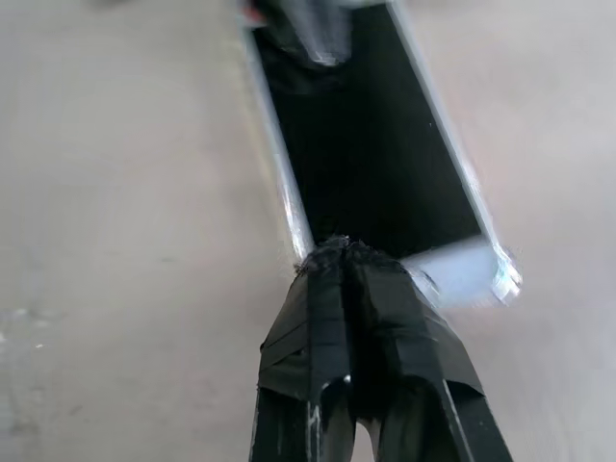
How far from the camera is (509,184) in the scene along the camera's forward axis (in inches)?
4.84

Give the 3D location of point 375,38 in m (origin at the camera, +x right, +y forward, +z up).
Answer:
(0.026, 0.134, 0.068)

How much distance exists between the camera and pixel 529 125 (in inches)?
5.13

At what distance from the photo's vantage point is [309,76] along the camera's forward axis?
12.8cm

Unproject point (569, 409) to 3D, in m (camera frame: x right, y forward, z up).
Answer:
(0.075, 0.107, -0.051)

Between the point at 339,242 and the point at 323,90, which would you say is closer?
the point at 339,242

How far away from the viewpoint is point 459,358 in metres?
0.062

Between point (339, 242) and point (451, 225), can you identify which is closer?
point (339, 242)

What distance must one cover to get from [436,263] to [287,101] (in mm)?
70

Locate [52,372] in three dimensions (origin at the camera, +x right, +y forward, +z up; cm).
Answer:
(-7.3, 10.9, -4.1)

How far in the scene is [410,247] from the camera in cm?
11.5

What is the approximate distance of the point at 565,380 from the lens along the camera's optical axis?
10.9cm

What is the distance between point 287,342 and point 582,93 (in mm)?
143

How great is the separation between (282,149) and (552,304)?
9.5 centimetres

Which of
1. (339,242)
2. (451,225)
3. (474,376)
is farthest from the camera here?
(451,225)

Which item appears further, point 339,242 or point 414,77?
point 414,77

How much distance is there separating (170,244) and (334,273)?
0.204ft

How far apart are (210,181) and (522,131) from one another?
10.7 cm

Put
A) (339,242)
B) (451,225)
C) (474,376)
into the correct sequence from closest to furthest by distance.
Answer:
(474,376)
(339,242)
(451,225)

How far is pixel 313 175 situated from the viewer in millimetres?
118

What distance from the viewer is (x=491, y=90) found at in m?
0.132

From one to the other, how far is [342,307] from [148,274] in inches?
2.83

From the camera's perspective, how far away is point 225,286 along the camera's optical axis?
115 mm
